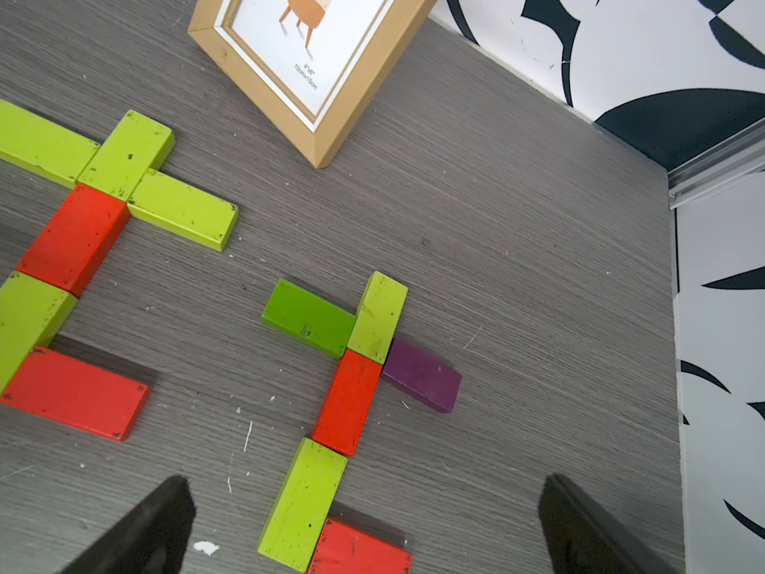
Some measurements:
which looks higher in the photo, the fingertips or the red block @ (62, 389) the red block @ (62, 389)
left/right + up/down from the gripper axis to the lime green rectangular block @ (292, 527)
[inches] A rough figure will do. left by 2 inches, then down by 5 inches
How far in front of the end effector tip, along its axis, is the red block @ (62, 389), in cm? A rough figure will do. 8 centimeters
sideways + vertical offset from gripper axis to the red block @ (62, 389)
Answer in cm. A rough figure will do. left by 17 centimeters, then down by 4 centimeters
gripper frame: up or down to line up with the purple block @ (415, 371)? down
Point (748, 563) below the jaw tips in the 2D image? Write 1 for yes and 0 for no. 1
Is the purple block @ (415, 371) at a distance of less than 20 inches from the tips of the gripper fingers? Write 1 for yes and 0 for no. 1
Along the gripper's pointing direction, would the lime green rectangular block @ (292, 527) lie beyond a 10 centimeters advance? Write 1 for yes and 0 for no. 0
